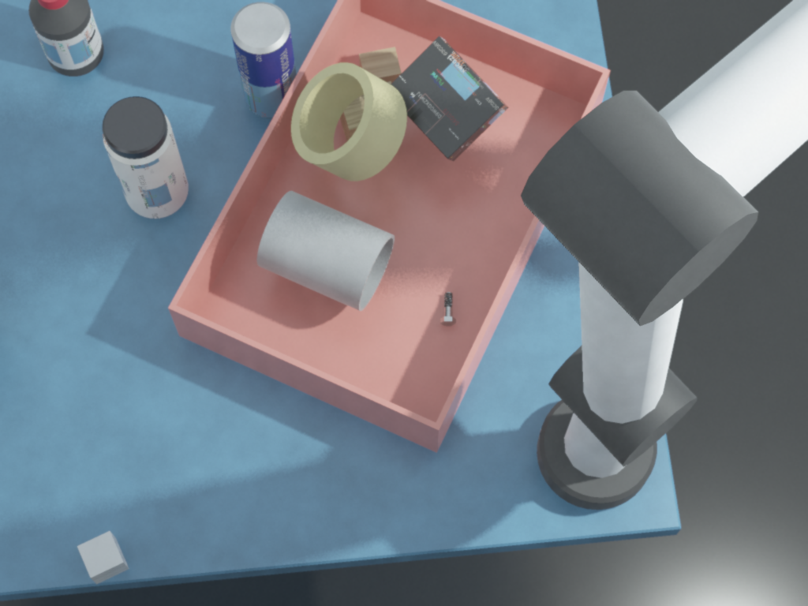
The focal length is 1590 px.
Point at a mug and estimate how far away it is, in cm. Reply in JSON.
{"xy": [325, 250], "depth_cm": 138.4}
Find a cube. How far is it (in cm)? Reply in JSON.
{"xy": [102, 557], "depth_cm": 136.1}
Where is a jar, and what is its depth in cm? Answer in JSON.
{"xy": [145, 156], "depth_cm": 137.8}
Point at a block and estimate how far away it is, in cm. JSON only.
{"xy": [381, 64], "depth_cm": 153.1}
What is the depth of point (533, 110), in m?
1.54
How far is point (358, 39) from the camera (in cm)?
156.4
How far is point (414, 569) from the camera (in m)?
2.06
